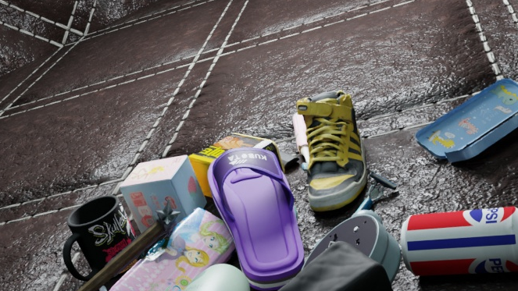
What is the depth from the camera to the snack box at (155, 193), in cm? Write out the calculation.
Edges: (125, 203), (195, 175)
Real size across the view ≈ 12.0 cm
Size in pixels = sqrt((195 - 125)^2 + (203 - 175)^2) = 75 px
Focal length ≈ 720 px
Depth = focal length * real size / size in pixels = 720 * 12.0 / 75 = 115.2 cm
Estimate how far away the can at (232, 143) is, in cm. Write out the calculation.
Edges: (195, 175), (277, 144)
Real size across the view ≈ 14.2 cm
Size in pixels = sqrt((277 - 195)^2 + (175 - 144)^2) = 88 px
Depth = focal length * real size / size in pixels = 720 * 14.2 / 88 = 116.2 cm
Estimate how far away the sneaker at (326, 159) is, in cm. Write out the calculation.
Edges: (319, 94), (342, 207)
Real size across the view ≈ 17.3 cm
Size in pixels = sqrt((342 - 319)^2 + (207 - 94)^2) = 115 px
Depth = focal length * real size / size in pixels = 720 * 17.3 / 115 = 108.3 cm
